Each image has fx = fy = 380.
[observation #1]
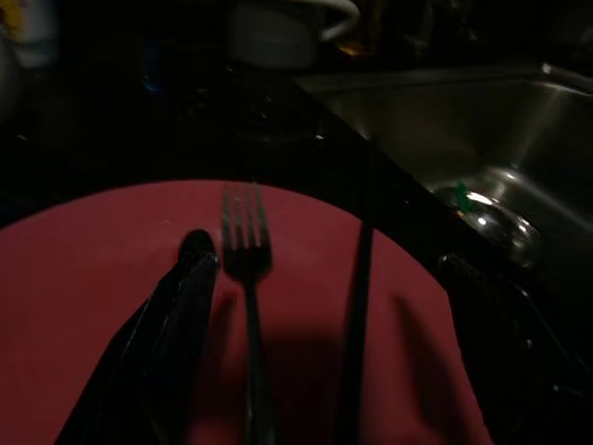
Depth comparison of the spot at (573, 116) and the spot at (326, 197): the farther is the spot at (573, 116).
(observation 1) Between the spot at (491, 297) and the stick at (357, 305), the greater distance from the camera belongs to the stick at (357, 305).
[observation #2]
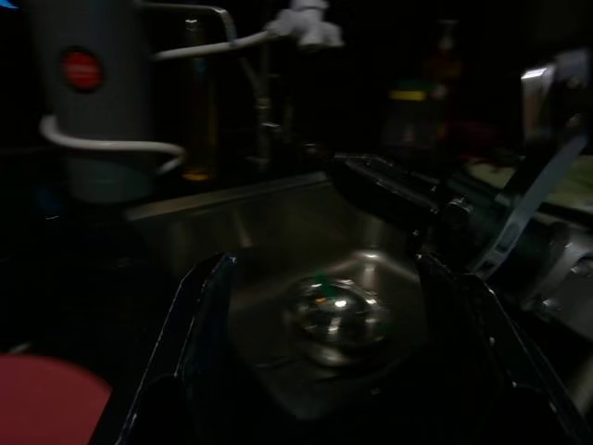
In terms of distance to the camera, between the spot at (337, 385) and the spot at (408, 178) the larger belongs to the spot at (337, 385).
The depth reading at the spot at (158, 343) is 69mm.
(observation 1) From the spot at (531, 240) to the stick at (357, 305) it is 467mm.
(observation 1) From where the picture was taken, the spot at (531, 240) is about 519mm away.
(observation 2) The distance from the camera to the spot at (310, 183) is 655mm.
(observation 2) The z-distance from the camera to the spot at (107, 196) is 462mm.
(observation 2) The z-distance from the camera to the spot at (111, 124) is 432mm.
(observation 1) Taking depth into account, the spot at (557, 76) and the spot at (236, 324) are 707mm apart.
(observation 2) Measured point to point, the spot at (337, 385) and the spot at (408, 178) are 366mm apart.
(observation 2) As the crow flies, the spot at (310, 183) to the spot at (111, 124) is 327mm.
